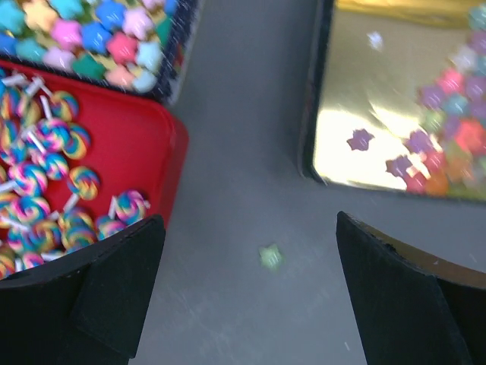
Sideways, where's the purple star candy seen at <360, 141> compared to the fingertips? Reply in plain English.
The TCP must translate sideways to align with the purple star candy seen at <360, 141>, by 9.2 centimetres to the right.
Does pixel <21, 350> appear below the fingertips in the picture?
Yes.
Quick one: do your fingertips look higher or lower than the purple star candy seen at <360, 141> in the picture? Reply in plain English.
In the picture, the fingertips appear lower than the purple star candy seen at <360, 141>.
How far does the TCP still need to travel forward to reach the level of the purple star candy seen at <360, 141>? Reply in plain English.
In the gripper's forward direction, the gap from the tips to the purple star candy seen at <360, 141> measures 10.4 centimetres.
